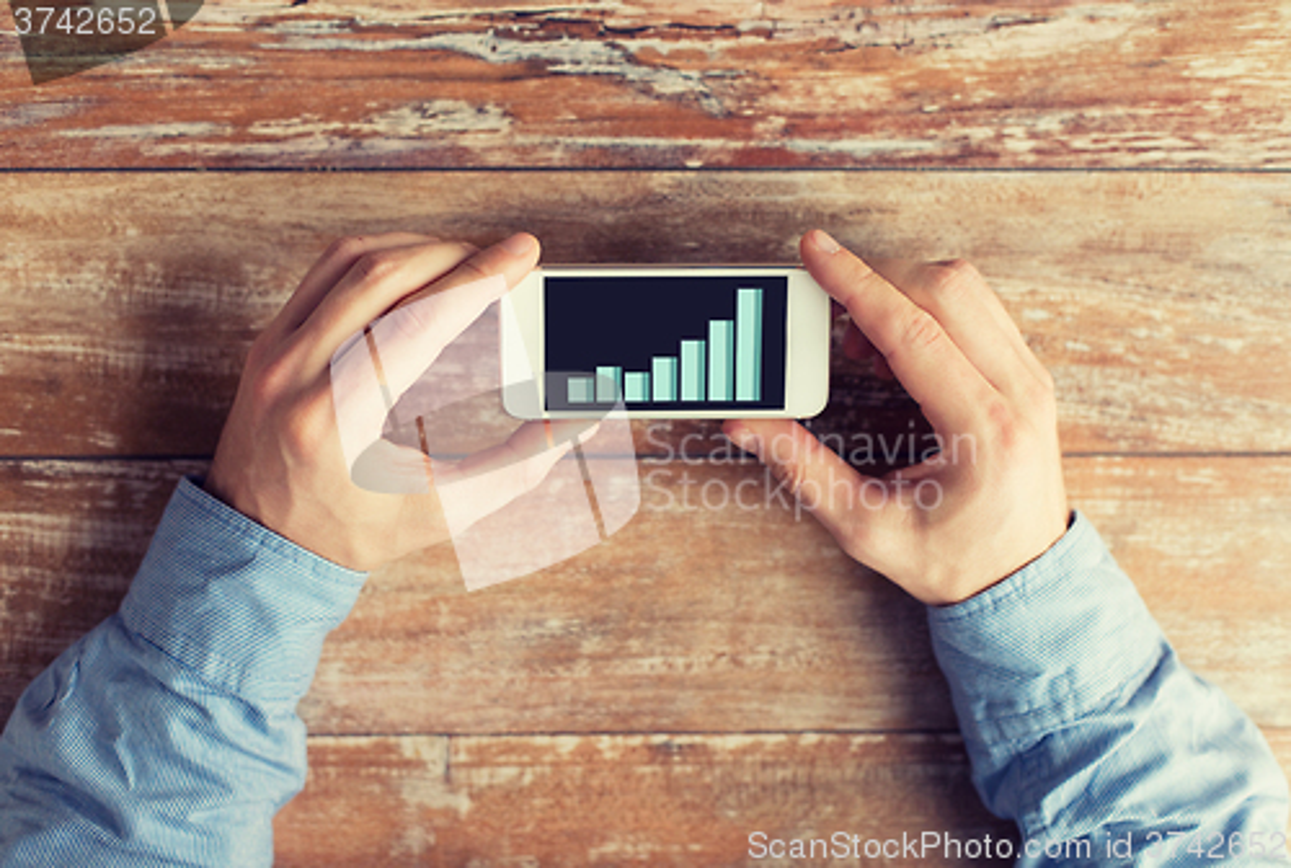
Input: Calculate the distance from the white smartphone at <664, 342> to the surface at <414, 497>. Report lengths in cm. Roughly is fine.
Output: 11 cm
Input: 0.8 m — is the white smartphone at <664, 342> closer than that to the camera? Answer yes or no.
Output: yes
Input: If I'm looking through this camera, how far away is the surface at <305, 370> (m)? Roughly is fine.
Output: 0.38 m
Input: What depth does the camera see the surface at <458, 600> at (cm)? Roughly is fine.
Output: 44 cm
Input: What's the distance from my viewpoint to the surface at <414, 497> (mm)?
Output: 393 mm
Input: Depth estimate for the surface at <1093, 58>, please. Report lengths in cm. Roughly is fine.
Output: 43 cm
